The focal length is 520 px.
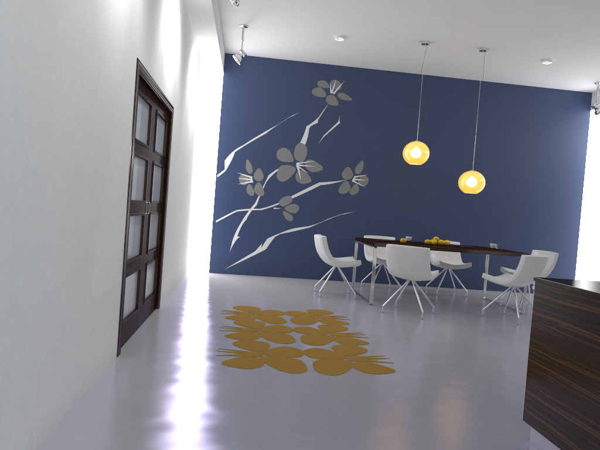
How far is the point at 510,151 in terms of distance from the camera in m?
8.77

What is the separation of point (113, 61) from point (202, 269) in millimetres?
5899

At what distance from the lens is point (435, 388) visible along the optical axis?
346 centimetres

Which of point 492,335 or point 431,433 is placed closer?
point 431,433

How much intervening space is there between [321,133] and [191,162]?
2.23m

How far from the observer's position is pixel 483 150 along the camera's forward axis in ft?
28.6

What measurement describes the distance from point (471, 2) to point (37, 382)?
18.0 feet

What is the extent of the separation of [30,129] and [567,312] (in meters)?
2.44

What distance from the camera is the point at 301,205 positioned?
8.44 m

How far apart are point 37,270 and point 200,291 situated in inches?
176

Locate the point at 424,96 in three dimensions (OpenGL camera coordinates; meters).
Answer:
(2.06, 2.12, -8.59)

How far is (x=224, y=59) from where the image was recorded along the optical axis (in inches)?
320

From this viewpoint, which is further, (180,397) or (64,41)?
(180,397)

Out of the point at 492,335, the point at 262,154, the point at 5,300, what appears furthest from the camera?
the point at 262,154

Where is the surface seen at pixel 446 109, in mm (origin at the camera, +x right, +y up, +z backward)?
(2438, 1922, -8631)

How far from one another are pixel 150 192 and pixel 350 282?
466 centimetres

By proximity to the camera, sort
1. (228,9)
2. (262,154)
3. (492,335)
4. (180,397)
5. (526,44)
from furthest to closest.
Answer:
(262,154) → (526,44) → (228,9) → (492,335) → (180,397)

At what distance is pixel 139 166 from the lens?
407 centimetres

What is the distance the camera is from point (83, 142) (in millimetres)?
2543

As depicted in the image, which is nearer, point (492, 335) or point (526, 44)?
point (492, 335)

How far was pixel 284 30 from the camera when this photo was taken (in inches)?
275

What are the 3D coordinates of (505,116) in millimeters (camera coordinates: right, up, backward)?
(3454, 1818, -8738)

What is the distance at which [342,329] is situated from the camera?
498 centimetres
